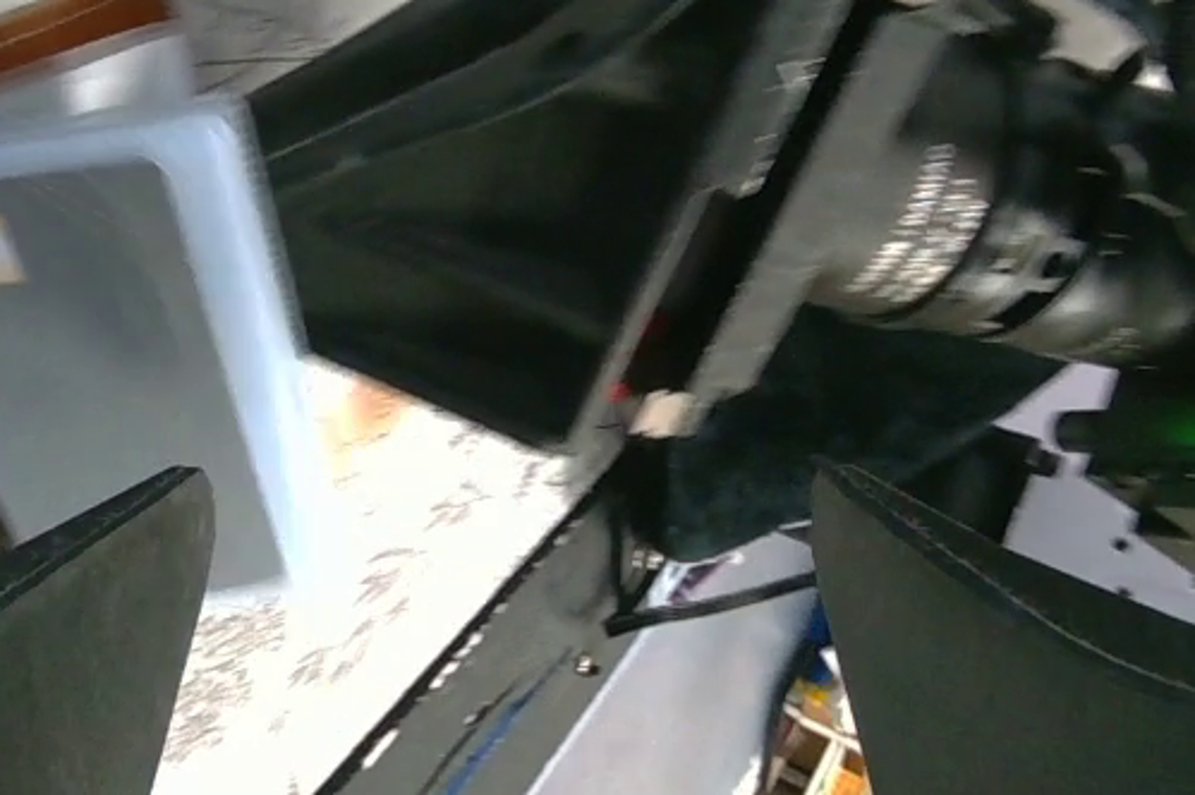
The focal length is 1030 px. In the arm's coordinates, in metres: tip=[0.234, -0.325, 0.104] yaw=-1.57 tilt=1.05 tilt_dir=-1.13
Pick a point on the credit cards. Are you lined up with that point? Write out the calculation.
Credit cards: at (61, 360)
Spot straight below the gripper: (99, 318)
Offset right in the picture ≈ -0.025 m
Offset up in the picture ≈ 0.011 m, after correcting for the viewing angle (in raw pixels, the point is below the landing spot)
Picture right, in the arm's axes = (cos(yaw), sin(yaw)) = (cos(-1.57), sin(-1.57)) = (0.001, -1.000)
Picture up, in the arm's axes = (-sin(yaw), cos(yaw)) = (1.000, 0.001)
Move = offset right · picture right + offset up · picture up = -0.025 · (0.001, -1.000) + 0.011 · (1.000, 0.001) = (0.011, 0.025) m
New position = tip + move = (0.234, -0.325) + (0.011, 0.025) = (0.245, -0.300) m
Distance to move = √(0.011² + 0.025²) = 0.027 m
Lined up (within 0.02 m)? 0.027 ≥ 0.02, so no
